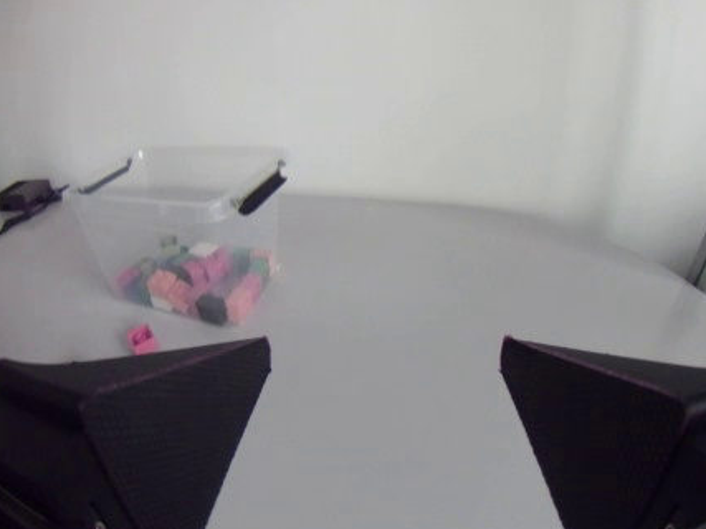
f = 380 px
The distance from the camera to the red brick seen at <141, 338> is 40 centimeters.
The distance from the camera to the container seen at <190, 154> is 50 centimeters.
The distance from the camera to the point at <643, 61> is 50 centimeters.
